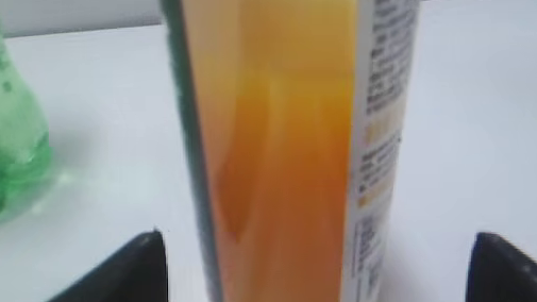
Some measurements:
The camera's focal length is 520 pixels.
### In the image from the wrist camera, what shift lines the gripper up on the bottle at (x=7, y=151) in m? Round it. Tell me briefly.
Slide 0.10 meters left and 0.01 meters up.

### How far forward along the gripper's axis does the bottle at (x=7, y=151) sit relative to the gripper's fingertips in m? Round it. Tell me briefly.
The bottle at (x=7, y=151): 0.06 meters.

